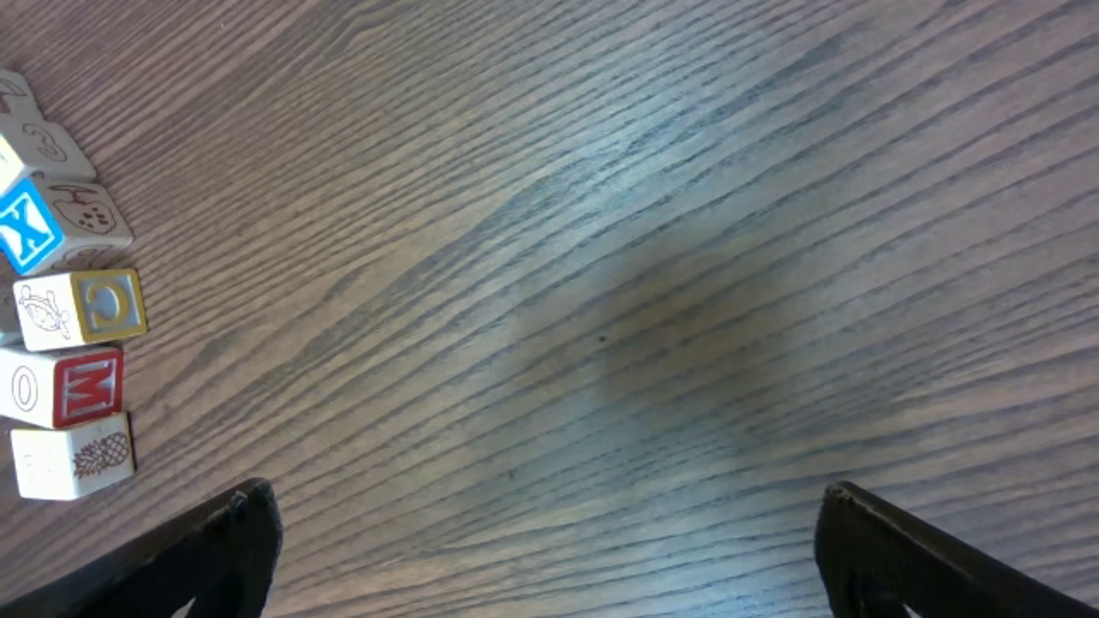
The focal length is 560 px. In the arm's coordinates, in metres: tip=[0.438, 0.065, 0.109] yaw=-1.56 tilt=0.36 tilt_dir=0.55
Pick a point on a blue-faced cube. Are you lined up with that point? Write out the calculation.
Blue-faced cube: pixel (66, 232)
Going straight down, the gripper lands at: (605, 365)
Gap right in the picture ≈ -0.212 m
Gap up in the picture ≈ 0.048 m
Picture right, in the arm's axes = (cos(yaw), sin(yaw)) = (cos(-1.56), sin(-1.56)) = (0.011, -1.000)
Picture up, in the arm's axes = (-sin(yaw), cos(yaw)) = (1.000, 0.011)
Move = gap right × picture right + gap up × picture up = -0.212 × (0.011, -1.000) + 0.048 × (1.000, 0.011) = (0.046, 0.213) m
Target = tip + move = (0.438, 0.065) + (0.046, 0.213) = (0.484, 0.278) m
Distance to move = √(0.046² + 0.213²) = 0.218 m
Lined up (within 0.02 m)? 0.218 ≥ 0.02, so no
